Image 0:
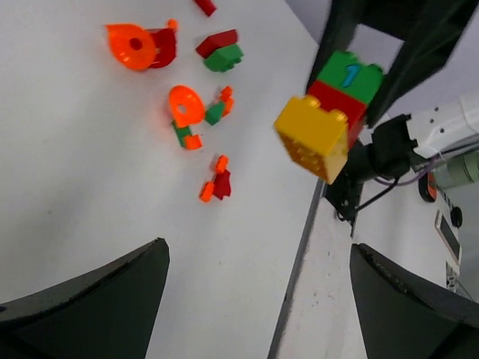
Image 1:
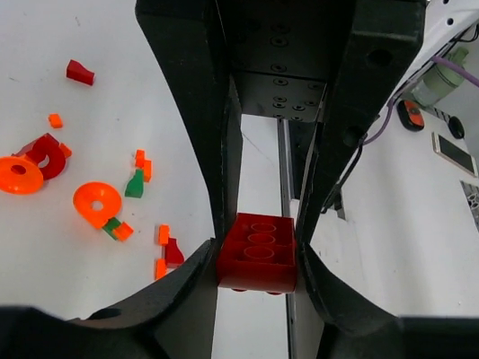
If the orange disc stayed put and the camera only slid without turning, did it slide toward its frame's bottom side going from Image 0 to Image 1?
no
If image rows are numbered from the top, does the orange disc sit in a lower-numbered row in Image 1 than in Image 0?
no
